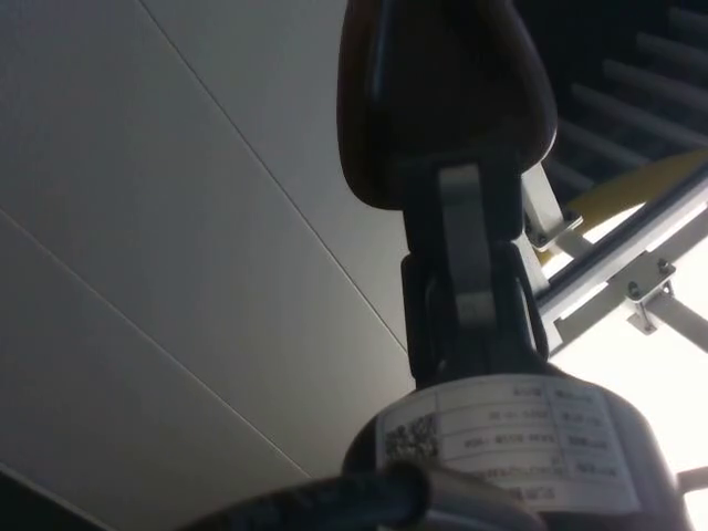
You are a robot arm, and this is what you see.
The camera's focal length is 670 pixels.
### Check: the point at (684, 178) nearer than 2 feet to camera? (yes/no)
no

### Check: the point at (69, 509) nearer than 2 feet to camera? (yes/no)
no

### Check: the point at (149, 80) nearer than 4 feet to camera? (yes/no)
yes

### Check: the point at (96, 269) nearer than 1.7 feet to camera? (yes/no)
no

